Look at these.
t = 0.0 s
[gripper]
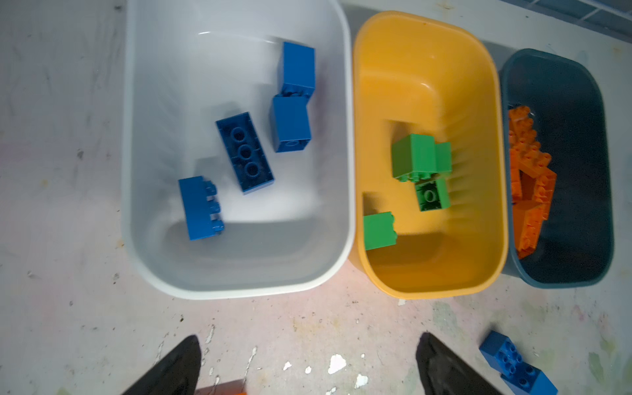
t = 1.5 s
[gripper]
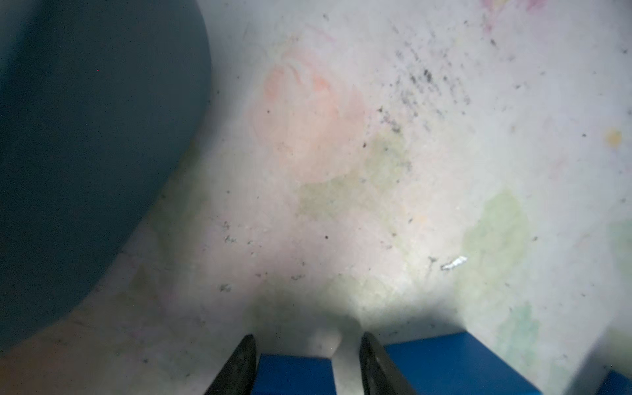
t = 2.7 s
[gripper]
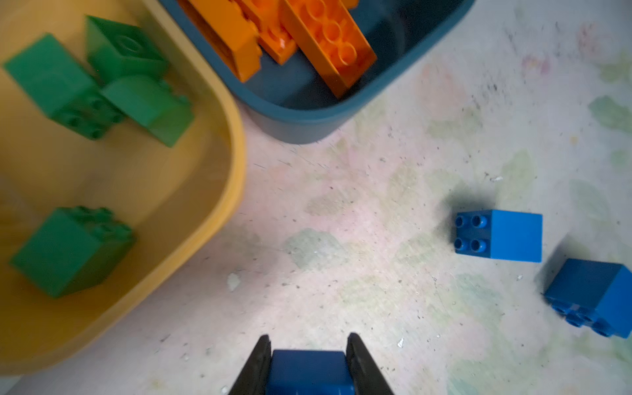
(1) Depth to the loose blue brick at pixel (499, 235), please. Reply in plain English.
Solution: Along the camera's viewing axis, the loose blue brick at pixel (499, 235) is 148 mm out.
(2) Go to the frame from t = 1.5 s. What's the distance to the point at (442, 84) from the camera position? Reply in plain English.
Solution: Relative to the camera, the point at (442, 84) sits at a depth of 90 mm.
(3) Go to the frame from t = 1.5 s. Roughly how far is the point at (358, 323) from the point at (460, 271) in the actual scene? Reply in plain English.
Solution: Straight-line distance, the point at (358, 323) to the point at (460, 271): 49 mm.
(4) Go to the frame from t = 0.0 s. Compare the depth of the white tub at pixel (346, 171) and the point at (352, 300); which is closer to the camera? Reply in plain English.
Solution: Measured from the camera, the closer of the white tub at pixel (346, 171) and the point at (352, 300) is the white tub at pixel (346, 171).
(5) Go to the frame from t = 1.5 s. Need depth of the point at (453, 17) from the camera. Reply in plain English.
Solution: From where the picture was taken, the point at (453, 17) is about 89 mm away.
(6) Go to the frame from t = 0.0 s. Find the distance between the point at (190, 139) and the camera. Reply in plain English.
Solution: The distance from the camera to the point at (190, 139) is 211 mm.
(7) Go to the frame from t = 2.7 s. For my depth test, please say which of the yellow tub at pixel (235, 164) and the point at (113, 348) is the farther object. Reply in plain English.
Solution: Of the two, the yellow tub at pixel (235, 164) and the point at (113, 348), the farther is the point at (113, 348).
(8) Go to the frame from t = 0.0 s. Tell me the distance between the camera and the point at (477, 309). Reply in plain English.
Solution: The point at (477, 309) sits 288 mm from the camera.
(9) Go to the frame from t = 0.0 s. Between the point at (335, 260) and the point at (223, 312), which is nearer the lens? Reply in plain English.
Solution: Of the point at (223, 312) and the point at (335, 260), nearest the camera position is the point at (335, 260).
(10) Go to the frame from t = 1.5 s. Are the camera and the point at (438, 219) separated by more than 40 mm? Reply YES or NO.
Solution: YES
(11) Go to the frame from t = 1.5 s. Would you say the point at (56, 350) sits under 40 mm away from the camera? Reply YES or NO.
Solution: NO
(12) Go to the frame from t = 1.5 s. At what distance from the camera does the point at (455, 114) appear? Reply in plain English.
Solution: The point at (455, 114) is at a depth of 91 mm.
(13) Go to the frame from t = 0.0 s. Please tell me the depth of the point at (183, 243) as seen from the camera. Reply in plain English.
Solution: Measured from the camera, the point at (183, 243) is 203 mm away.
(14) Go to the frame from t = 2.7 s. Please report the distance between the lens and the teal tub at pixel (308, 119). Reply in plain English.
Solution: As far as I can tell, the teal tub at pixel (308, 119) is 101 mm from the camera.
